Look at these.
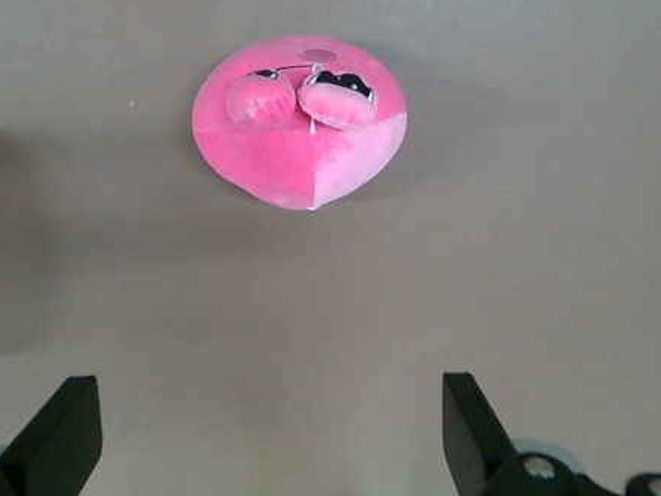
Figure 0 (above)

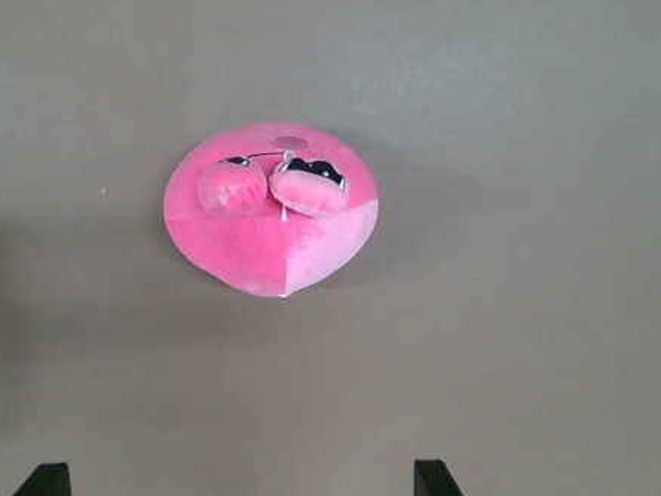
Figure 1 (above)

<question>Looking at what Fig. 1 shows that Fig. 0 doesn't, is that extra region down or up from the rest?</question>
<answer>up</answer>
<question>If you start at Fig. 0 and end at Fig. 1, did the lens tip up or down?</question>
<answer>up</answer>
